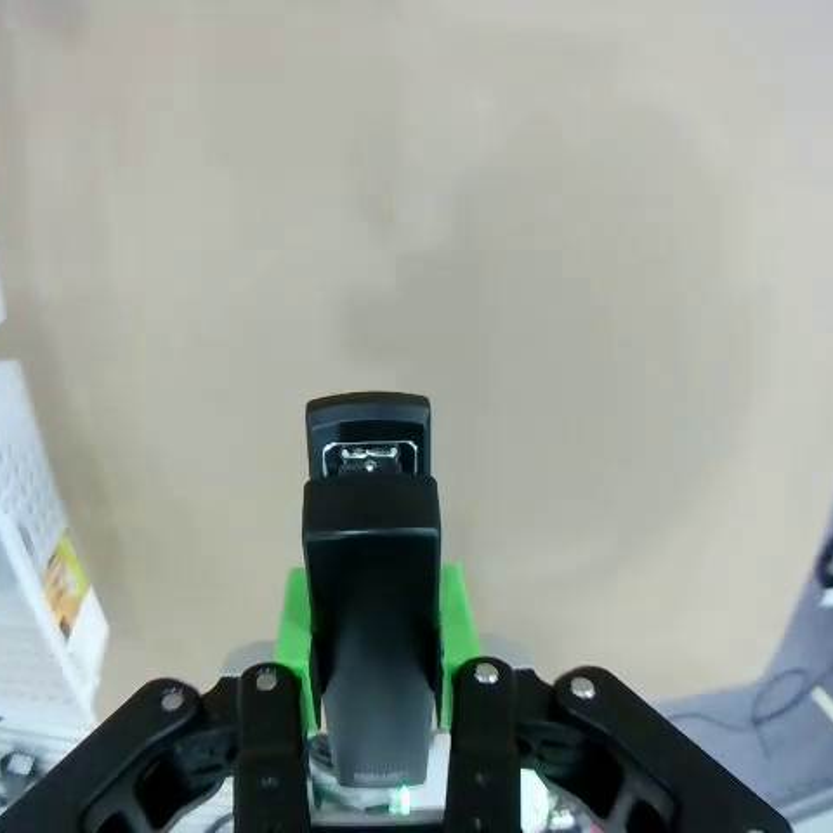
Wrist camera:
The span of the stapler at (368, 575) from edge to edge is 2.4 centimeters.
